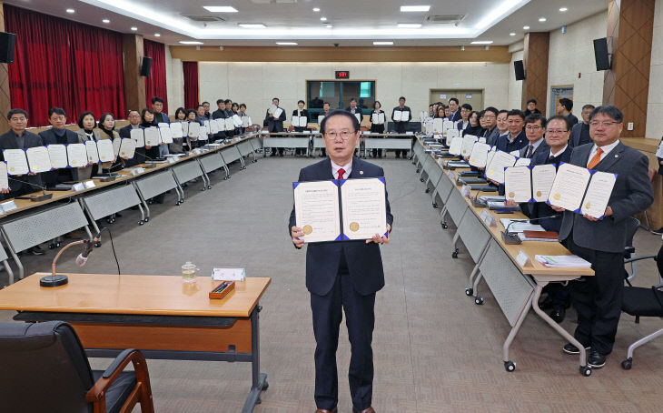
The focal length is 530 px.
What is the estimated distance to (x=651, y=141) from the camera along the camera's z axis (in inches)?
313

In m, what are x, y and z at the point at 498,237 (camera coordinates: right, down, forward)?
(1.20, 0.23, 3.78)

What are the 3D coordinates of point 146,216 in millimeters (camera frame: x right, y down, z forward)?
(-2591, 134, 7387)

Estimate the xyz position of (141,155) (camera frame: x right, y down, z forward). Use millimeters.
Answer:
(-2888, -779, 7996)

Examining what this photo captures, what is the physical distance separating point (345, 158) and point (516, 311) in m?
1.70

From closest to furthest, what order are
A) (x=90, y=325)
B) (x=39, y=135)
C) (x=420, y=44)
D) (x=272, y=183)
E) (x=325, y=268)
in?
(x=325, y=268)
(x=90, y=325)
(x=39, y=135)
(x=272, y=183)
(x=420, y=44)

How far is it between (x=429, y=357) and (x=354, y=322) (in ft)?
3.71

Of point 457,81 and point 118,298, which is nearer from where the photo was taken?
point 118,298

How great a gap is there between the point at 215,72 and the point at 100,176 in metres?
12.9

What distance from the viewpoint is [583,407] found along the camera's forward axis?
9.30ft

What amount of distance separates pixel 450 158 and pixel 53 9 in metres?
8.62

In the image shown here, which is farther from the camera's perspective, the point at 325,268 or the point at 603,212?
the point at 603,212

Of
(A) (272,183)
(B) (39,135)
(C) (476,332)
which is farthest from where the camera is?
(A) (272,183)

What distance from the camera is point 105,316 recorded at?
2514 millimetres

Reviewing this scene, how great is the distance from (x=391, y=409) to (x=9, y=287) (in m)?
2.12

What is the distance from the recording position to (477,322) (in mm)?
3973

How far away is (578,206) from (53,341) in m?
2.82

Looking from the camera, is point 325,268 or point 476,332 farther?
point 476,332

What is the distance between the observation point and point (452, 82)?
18234 millimetres

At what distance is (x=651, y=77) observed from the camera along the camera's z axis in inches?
330

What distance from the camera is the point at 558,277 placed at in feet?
10.1

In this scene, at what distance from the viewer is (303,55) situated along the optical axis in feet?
58.0

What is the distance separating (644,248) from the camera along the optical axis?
19.6 ft
